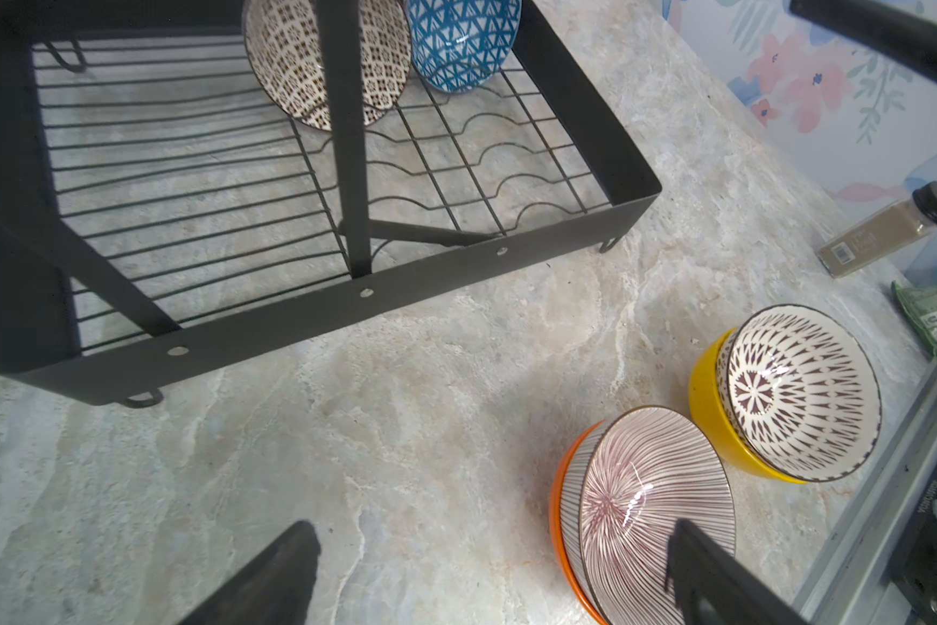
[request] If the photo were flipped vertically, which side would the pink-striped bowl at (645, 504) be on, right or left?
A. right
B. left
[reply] A
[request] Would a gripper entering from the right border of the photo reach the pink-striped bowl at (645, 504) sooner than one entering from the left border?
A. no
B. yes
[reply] B
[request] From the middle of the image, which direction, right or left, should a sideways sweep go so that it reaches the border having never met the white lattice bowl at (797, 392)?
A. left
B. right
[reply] A
